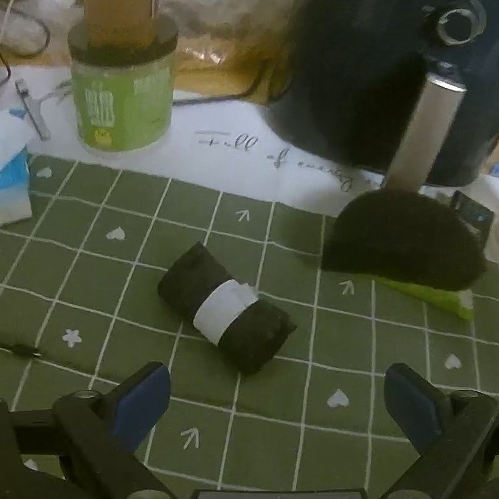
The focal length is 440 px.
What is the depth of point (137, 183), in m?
0.363
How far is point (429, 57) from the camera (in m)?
0.305
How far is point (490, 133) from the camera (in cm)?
37.7
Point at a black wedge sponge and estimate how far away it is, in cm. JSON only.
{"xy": [405, 236], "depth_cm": 31.3}
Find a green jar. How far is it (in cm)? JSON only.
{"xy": [121, 86], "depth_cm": 31.5}
